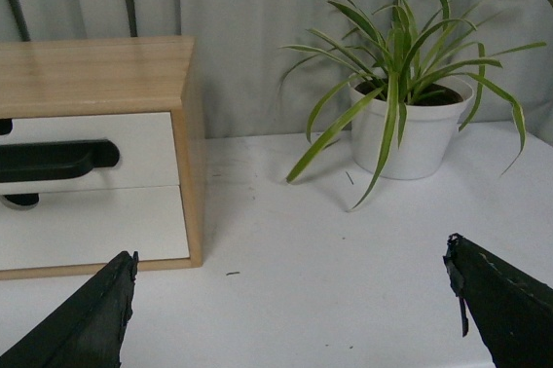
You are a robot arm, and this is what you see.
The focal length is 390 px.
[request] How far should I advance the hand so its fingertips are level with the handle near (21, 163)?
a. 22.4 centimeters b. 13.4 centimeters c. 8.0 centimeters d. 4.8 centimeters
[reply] a
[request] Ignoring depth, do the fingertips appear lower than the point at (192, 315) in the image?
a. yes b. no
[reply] b
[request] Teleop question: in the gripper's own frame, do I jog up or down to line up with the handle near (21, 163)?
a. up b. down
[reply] b
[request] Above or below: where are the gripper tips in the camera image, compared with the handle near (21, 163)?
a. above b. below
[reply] b
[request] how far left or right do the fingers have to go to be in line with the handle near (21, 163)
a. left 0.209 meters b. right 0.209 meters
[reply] a
